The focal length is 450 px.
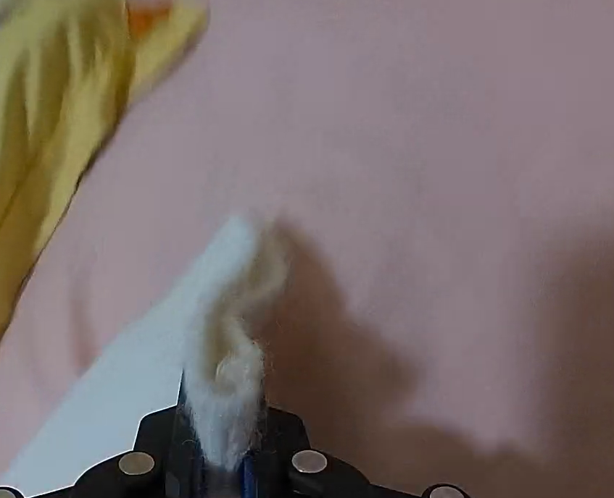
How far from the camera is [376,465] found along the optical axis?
120 mm

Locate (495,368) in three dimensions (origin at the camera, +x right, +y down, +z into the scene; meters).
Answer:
(0.056, 0.033, 0.118)

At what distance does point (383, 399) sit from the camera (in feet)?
0.423

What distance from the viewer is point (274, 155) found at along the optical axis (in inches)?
7.74

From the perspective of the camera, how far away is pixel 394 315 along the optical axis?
14.0 cm

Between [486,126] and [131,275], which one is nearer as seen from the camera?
[486,126]

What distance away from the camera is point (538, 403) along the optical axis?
0.108 meters

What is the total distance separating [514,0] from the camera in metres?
0.153

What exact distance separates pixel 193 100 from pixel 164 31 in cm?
8.5

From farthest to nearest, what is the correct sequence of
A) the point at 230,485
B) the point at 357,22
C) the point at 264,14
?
the point at 264,14 > the point at 357,22 > the point at 230,485

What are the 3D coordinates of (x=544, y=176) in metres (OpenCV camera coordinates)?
(0.077, -0.023, 0.128)

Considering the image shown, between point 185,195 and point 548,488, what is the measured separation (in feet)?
0.662

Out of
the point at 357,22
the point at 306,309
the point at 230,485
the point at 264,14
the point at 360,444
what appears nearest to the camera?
the point at 230,485

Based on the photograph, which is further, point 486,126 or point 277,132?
point 277,132

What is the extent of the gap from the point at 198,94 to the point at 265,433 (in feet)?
0.690

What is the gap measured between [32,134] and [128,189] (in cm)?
9.8

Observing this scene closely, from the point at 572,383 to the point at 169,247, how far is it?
0.183m

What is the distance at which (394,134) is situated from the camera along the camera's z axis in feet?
0.543

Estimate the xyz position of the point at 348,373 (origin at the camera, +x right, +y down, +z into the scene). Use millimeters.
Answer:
(14, 39, 138)

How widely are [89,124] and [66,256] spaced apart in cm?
9.5

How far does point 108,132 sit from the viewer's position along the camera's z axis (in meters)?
0.282

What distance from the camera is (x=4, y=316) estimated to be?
0.283 metres

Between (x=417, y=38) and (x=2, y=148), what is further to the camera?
(x=2, y=148)
